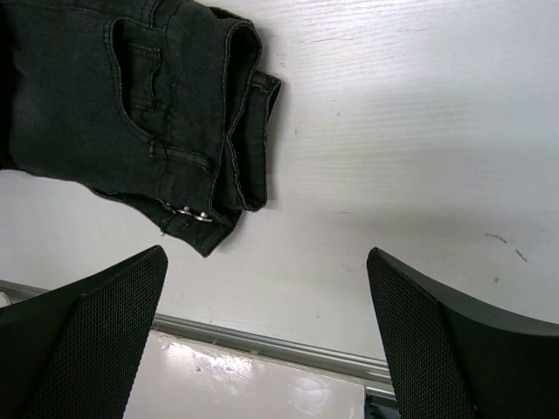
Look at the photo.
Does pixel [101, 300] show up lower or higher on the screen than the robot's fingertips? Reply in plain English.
Pixel [101, 300] is lower in the frame.
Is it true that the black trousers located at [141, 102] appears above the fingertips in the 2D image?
Yes.
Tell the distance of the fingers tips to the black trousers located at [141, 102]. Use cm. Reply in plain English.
The gap from the gripper tips to the black trousers located at [141, 102] is around 19.5 centimetres.
